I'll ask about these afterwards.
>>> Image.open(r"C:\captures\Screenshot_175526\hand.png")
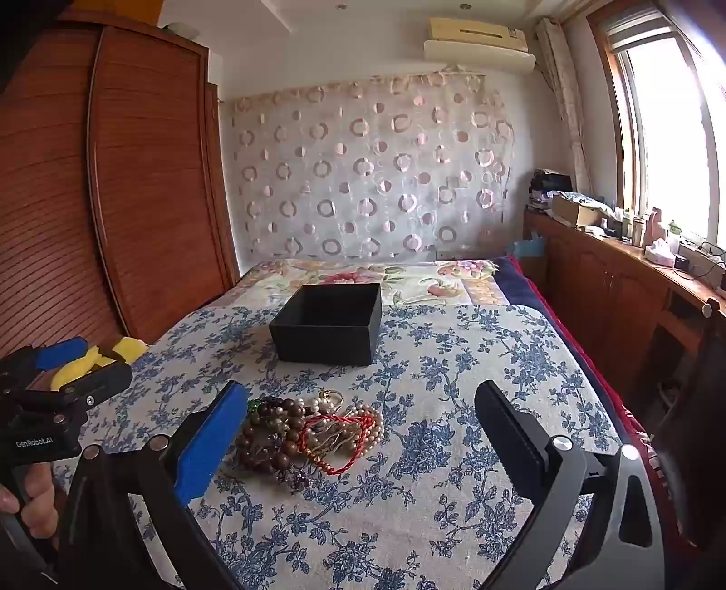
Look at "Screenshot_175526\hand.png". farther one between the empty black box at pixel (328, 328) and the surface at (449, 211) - The surface at (449, 211).
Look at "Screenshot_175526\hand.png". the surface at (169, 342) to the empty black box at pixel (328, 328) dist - 33.1cm.
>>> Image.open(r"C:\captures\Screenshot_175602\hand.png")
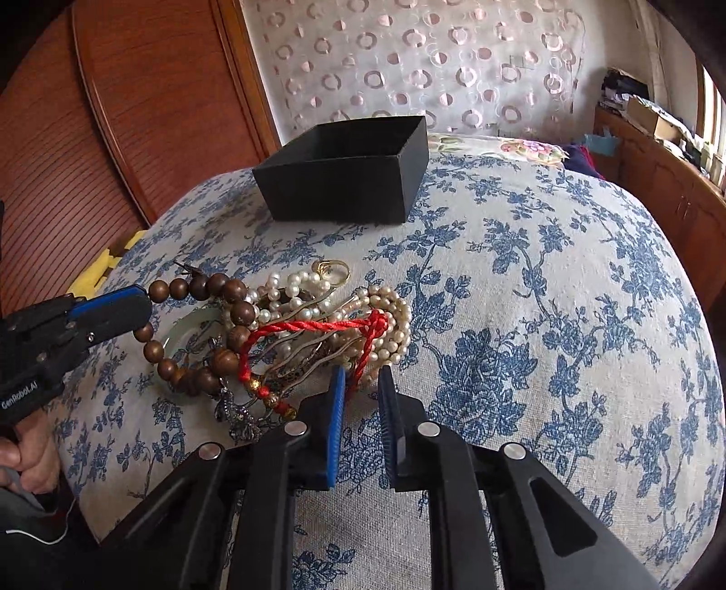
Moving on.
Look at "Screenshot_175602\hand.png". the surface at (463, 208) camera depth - 20.9cm.
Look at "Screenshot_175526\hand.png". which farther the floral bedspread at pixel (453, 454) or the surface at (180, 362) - The surface at (180, 362).
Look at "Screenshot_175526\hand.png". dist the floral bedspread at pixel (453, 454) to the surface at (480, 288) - 109.7cm.
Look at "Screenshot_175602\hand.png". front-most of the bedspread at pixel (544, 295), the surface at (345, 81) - The bedspread at pixel (544, 295).
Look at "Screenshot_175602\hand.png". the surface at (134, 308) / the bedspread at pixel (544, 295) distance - 23.3cm.
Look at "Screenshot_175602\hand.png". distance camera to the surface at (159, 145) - 67.8cm.
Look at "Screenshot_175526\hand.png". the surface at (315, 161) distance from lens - 196.8cm.
